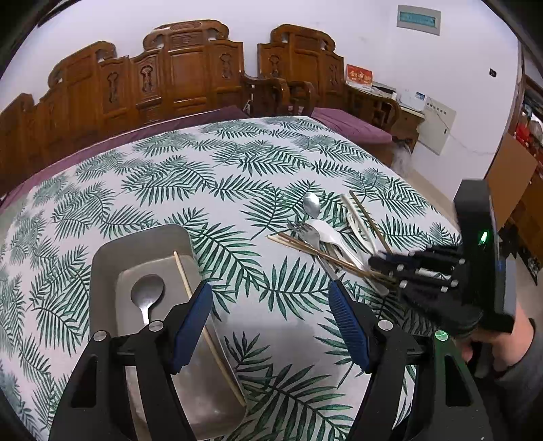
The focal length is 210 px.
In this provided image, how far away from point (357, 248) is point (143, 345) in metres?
0.278

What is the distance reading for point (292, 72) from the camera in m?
1.117

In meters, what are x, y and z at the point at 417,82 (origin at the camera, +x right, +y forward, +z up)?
(1.242, 1.094, 1.260)

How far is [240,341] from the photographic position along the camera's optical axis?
0.604ft

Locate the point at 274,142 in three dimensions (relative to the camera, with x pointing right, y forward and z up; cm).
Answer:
(0.8, 50.0, 22.5)

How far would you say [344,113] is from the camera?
4.106 ft

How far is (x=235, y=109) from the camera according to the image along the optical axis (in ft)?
3.523

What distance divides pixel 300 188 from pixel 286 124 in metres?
0.375

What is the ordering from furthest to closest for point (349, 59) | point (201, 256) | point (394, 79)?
1. point (394, 79)
2. point (349, 59)
3. point (201, 256)

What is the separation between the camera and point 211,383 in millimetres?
150

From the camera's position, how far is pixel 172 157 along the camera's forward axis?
41.7cm

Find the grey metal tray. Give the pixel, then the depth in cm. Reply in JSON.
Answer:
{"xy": [112, 251], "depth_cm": 19.1}

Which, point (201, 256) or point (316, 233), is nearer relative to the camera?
point (201, 256)

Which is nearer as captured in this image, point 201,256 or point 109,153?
point 201,256

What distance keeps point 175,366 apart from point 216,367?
12.9 cm

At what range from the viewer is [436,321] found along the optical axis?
114 mm

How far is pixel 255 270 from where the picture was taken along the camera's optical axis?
24.3 centimetres

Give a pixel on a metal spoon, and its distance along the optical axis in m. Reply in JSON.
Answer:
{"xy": [146, 291], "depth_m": 0.200}

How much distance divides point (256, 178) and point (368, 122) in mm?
1273
